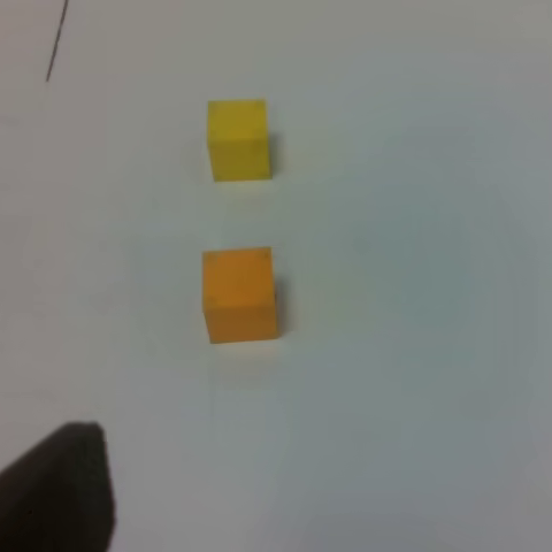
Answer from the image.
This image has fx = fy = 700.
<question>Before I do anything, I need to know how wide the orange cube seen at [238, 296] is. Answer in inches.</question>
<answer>approximately 1.6in</answer>
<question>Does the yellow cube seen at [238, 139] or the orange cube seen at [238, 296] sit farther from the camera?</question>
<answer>the yellow cube</answer>
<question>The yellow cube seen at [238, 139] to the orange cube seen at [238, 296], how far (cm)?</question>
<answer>approximately 12.8cm</answer>
